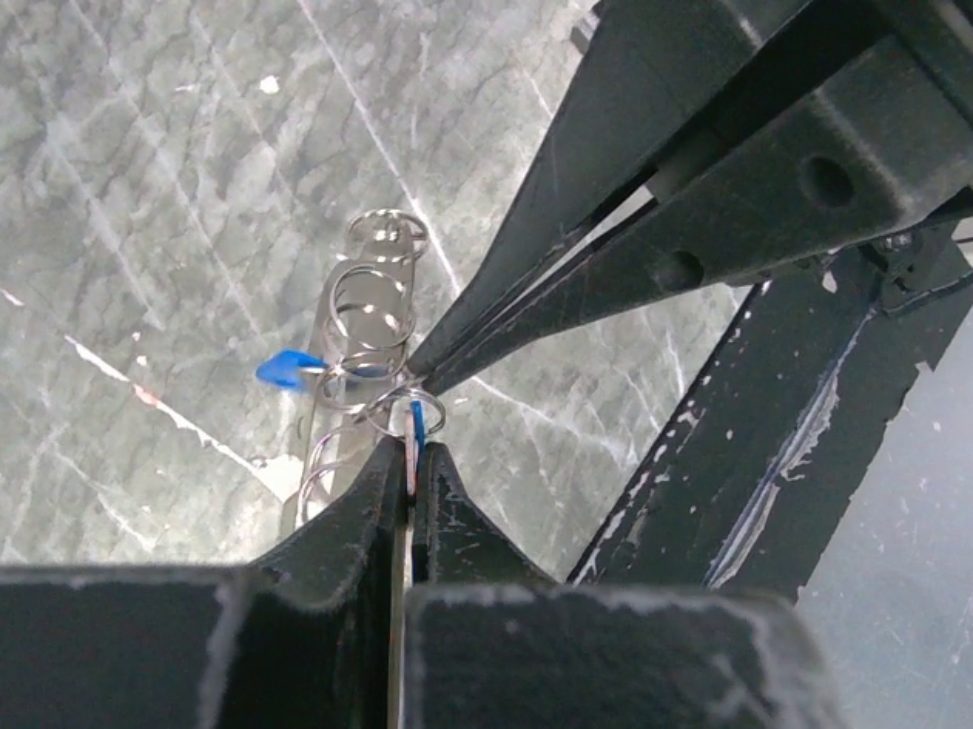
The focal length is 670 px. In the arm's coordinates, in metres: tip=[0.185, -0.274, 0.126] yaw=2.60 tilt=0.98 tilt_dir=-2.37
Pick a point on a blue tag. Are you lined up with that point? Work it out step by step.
Blue tag: at (276, 376)
Where the gripper would land if lowered straight down: (325, 431)
Gap right in the picture ≈ -0.019 m
Gap up in the picture ≈ 0.020 m
Picture right, in the arm's axes = (cos(yaw), sin(yaw)) = (cos(2.60), sin(2.60)) = (-0.857, 0.516)
Picture up, in the arm's axes = (-sin(yaw), cos(yaw)) = (-0.516, -0.857)
Move = gap right · picture right + gap up · picture up = -0.019 · (-0.857, 0.516) + 0.020 · (-0.516, -0.857) = (0.006, -0.027) m
New position = tip + move = (0.185, -0.274) + (0.006, -0.027) = (0.191, -0.301) m
Distance to move = √(0.006² + (-0.027)²) = 0.028 m
Lined up (within 0.02 m)? 0.028 ≥ 0.02, so no
